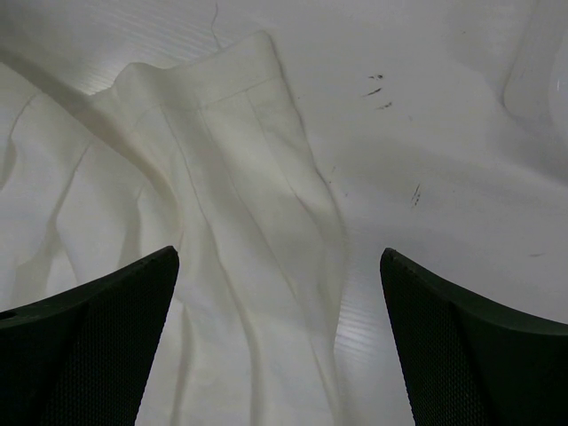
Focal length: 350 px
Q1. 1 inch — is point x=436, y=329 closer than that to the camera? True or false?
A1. false

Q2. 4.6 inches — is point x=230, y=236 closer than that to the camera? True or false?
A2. false

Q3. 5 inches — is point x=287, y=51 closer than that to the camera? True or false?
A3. false

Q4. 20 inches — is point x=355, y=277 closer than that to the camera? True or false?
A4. true

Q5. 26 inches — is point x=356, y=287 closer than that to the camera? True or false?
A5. true

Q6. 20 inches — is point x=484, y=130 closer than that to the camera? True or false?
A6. true

